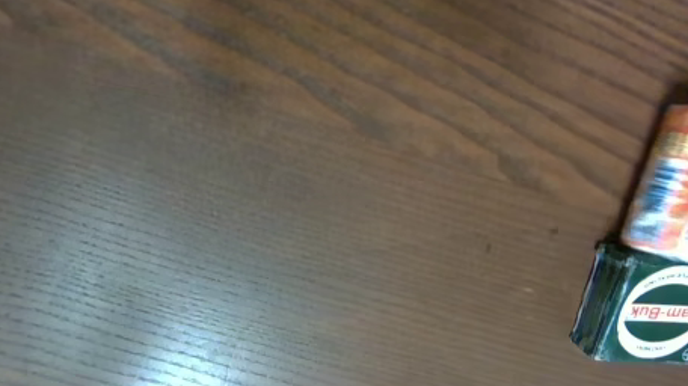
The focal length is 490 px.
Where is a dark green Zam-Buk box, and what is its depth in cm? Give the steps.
Location: (649, 303)
Edge pixels: (638, 361), (660, 257)
Size in the image = √((660 − 638)² + (361 − 257)²) = 106 px
True size ≈ 6.0 cm
Distance from the camera = focal length × true size ÷ size in the image = 490 × 6.0 ÷ 106 = 27.7 cm
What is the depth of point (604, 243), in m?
0.27
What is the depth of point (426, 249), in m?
0.27
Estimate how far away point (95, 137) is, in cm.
23.3
